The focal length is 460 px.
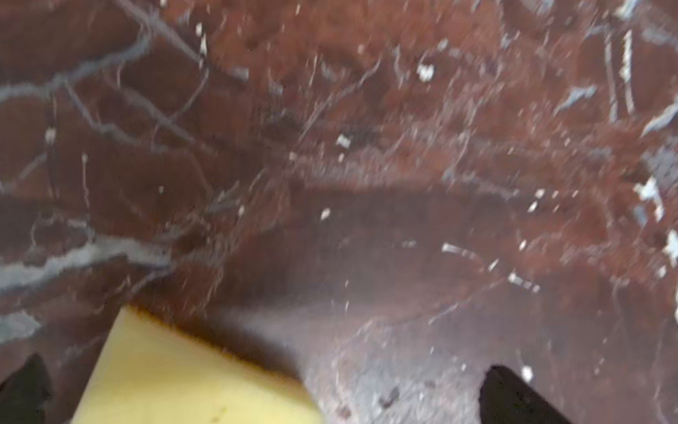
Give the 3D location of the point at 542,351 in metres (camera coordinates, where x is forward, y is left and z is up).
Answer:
(0.203, -0.076, -0.048)

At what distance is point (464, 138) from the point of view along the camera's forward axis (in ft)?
0.614

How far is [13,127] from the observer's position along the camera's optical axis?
0.133 metres

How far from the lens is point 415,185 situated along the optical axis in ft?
0.596

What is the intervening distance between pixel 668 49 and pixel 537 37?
6.4cm

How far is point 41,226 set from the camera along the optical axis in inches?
5.47

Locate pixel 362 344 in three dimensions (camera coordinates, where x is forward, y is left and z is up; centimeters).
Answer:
(17.9, -0.7, -4.3)

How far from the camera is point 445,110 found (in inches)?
7.23

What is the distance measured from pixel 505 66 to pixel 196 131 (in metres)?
0.125

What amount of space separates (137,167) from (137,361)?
2.23 inches

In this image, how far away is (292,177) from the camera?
0.166m

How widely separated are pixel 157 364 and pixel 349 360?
0.228ft

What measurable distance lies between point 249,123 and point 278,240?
0.040 m

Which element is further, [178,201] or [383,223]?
[383,223]

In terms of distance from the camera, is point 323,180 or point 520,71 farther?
point 520,71

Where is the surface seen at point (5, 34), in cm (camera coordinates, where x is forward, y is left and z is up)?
(12.9, 11.0, 5.4)

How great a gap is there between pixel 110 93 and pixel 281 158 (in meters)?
0.063

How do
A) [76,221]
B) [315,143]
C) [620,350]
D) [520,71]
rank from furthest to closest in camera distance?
[620,350], [520,71], [315,143], [76,221]

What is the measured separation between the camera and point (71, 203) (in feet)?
0.464

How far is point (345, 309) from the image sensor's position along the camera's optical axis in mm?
176

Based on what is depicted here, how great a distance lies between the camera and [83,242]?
144mm

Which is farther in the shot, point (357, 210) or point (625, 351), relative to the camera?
point (625, 351)

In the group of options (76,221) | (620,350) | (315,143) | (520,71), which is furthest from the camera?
(620,350)
